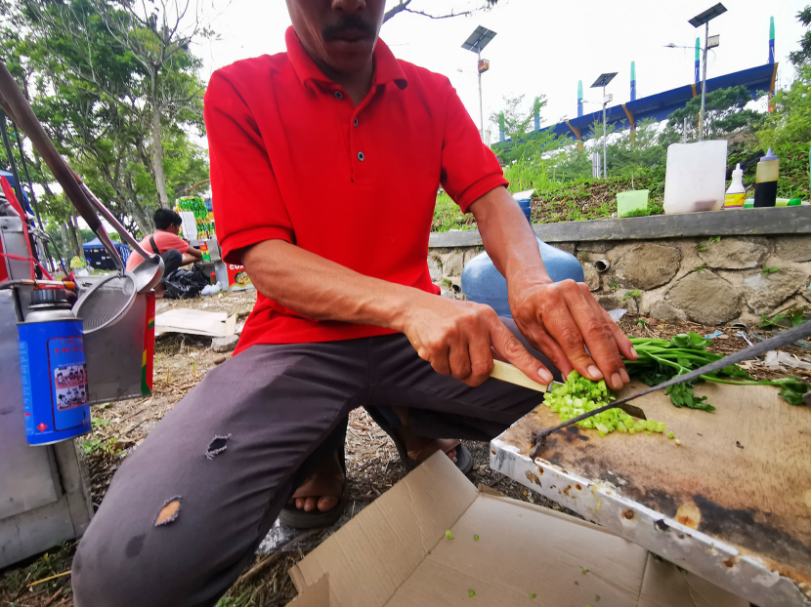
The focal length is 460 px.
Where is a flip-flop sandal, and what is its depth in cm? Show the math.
Location: (412, 463)
Opposite edges: (384, 430), (472, 463)
Size in pixels = √((472 - 384)² + (463 - 430)²) = 94 px
Actual size ≈ 23.1 cm
Depth = focal length × actual size / size in pixels = 460 × 23.1 / 94 = 113.0 cm
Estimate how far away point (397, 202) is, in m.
0.96
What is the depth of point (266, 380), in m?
0.78
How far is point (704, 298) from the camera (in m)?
1.56
